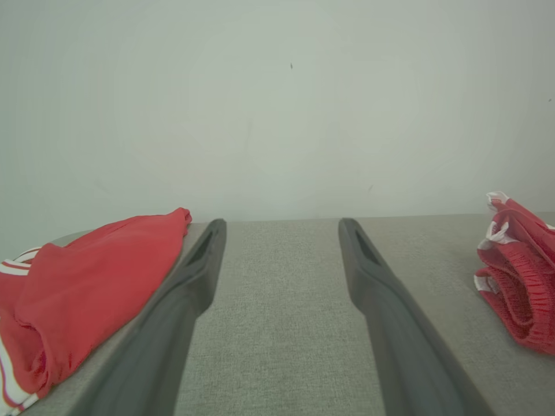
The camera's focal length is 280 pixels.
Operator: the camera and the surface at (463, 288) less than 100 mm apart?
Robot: No
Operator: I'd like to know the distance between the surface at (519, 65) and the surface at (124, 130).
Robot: About 817 mm
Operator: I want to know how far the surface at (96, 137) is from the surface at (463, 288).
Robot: About 663 mm
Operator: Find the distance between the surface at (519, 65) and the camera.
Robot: About 558 mm
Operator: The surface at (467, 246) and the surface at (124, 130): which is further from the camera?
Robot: The surface at (124, 130)
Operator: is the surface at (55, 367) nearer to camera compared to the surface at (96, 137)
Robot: Yes
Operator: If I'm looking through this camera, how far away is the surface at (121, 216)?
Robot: About 614 mm
